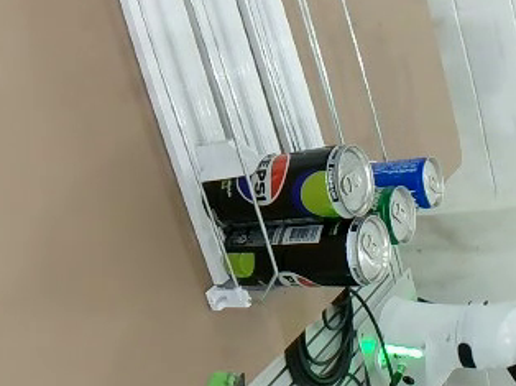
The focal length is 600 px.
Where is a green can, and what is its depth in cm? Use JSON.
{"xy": [393, 204], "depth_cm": 50.1}
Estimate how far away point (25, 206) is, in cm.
36.5
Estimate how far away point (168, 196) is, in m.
0.476
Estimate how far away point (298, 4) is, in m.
0.656
